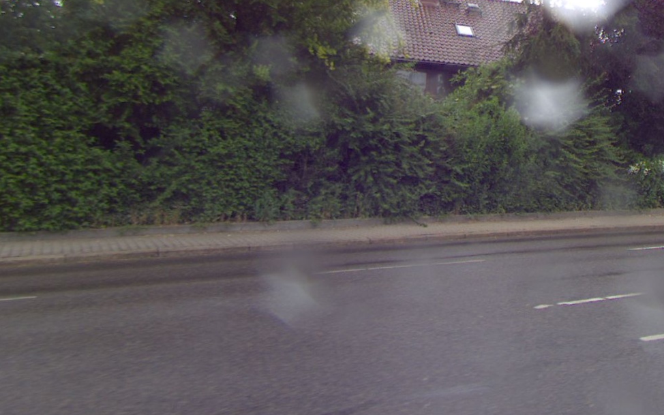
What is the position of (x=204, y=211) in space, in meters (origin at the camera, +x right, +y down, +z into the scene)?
(-2.51, 0.06, 14.17)

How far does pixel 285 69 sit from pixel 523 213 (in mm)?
6893

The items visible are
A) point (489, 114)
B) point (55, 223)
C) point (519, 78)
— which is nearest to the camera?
point (55, 223)

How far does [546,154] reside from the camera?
17.3 meters

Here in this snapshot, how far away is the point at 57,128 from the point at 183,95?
109 inches

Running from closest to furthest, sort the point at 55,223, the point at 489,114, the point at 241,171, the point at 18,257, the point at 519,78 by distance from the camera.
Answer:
the point at 18,257 → the point at 55,223 → the point at 241,171 → the point at 489,114 → the point at 519,78

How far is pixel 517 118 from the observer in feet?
60.4

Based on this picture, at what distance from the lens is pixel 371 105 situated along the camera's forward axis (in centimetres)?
1559

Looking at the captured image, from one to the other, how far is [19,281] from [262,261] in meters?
4.34

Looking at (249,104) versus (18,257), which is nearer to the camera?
(18,257)

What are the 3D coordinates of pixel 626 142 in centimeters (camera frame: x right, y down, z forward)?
(917, -190, 1981)

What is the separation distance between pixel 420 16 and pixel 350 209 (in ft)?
54.0

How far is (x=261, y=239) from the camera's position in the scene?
12.6 m

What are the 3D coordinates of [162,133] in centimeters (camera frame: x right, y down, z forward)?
(-341, -149, 1442)

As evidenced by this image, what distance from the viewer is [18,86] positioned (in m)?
12.7

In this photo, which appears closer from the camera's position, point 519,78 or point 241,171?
point 241,171

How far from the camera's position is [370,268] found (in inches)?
605

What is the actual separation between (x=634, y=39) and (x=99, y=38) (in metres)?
13.9

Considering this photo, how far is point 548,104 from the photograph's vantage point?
17.7 meters

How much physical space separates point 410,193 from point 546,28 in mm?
8029

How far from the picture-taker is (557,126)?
17.3 metres

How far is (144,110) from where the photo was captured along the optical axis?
51.5 ft

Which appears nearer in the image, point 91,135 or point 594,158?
point 91,135
